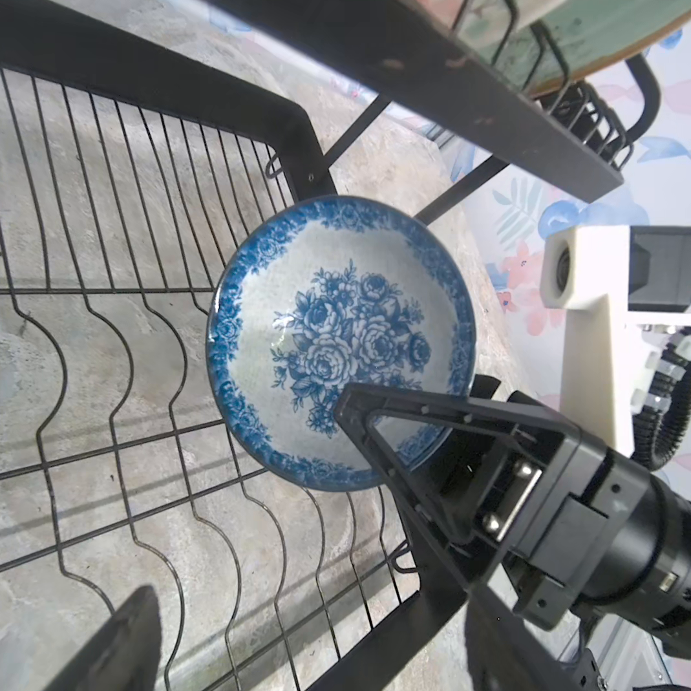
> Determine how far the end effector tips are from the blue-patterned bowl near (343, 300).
~15 centimeters
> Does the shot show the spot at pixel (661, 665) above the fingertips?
no
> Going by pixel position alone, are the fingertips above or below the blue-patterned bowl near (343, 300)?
below
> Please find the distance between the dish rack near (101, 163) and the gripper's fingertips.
~33 centimeters
